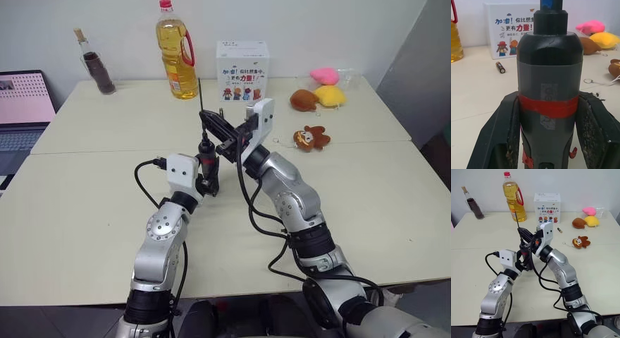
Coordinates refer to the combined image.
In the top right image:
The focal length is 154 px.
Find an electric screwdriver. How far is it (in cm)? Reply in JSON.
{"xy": [549, 65], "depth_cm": 6.9}
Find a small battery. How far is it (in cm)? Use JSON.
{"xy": [499, 67], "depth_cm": 37.6}
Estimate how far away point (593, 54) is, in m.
0.510
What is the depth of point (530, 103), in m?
0.077
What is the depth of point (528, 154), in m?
0.095
